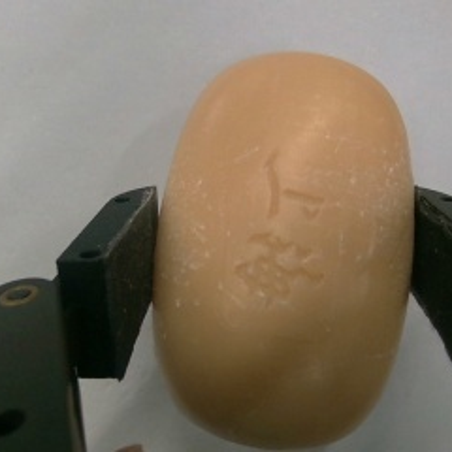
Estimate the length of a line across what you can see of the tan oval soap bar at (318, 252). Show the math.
Actual span ≈ 5.8 cm
Edge pixels: (159, 241), (411, 259)
Apparent span = √((411 - 159)² + (259 - 241)²) = 253 px
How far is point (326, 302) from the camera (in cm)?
8.3
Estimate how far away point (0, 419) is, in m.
0.05
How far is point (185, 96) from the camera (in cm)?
13.7
